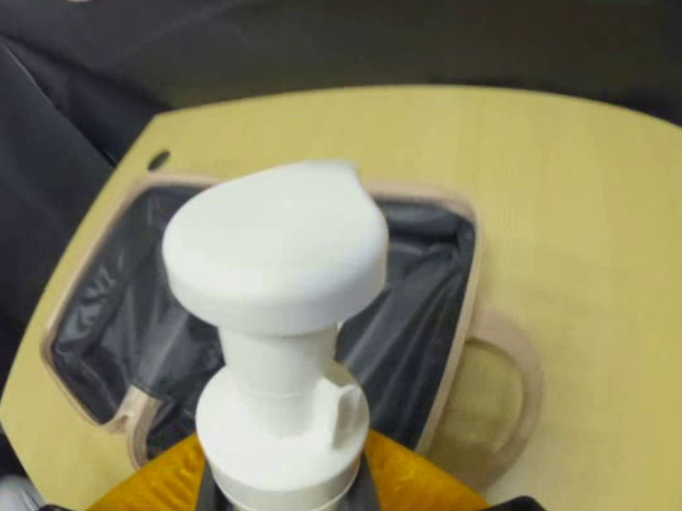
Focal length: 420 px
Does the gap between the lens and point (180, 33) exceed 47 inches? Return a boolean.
False

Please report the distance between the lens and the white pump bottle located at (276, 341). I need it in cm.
Approx. 6.2 centimetres

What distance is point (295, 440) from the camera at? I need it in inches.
Approx. 3.2 inches

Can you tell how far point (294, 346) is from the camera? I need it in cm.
Approx. 6.4 centimetres

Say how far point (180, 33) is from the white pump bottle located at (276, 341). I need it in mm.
Approx. 669 millimetres

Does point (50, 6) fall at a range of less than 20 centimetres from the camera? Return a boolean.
False

